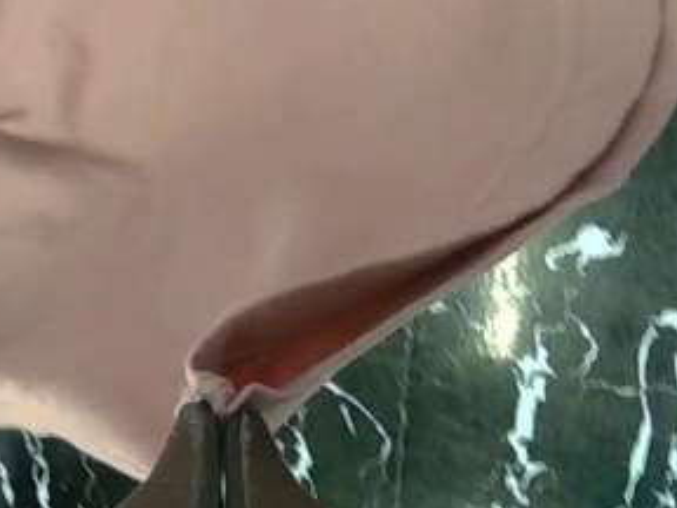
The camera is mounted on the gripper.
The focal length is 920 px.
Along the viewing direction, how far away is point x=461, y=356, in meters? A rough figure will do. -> Approximately 0.30 meters.
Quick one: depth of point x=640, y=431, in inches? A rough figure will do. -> Roughly 11 inches.
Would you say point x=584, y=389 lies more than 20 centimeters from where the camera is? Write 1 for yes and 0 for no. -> 1
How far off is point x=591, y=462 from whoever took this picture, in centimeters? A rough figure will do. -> It's roughly 29 centimeters from the lens.
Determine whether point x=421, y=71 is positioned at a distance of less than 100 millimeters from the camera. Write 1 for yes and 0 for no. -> 0
